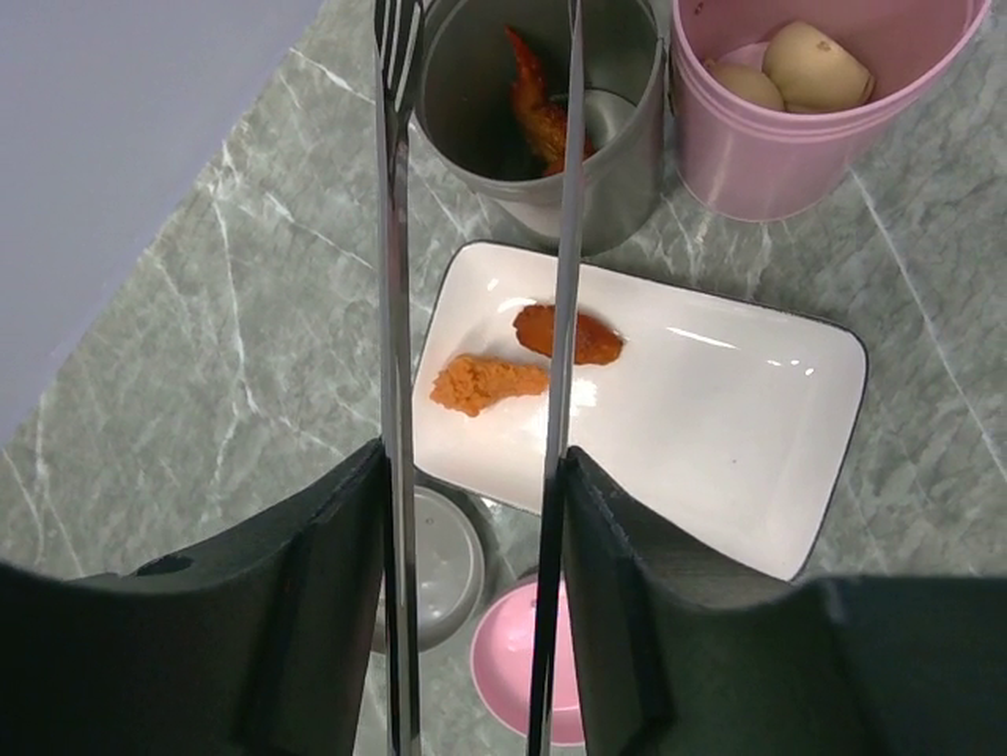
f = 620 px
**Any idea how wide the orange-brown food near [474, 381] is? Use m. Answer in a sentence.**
In reality, the orange-brown food near [474, 381] is 0.03 m wide.

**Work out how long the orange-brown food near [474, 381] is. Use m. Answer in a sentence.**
The estimated length of the orange-brown food near [474, 381] is 0.06 m.

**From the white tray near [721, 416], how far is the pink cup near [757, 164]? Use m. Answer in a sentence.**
The distance of the white tray near [721, 416] from the pink cup near [757, 164] is about 0.15 m.

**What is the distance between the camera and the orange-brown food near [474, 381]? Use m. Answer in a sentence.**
The image puts the orange-brown food near [474, 381] at a depth of 0.37 m.

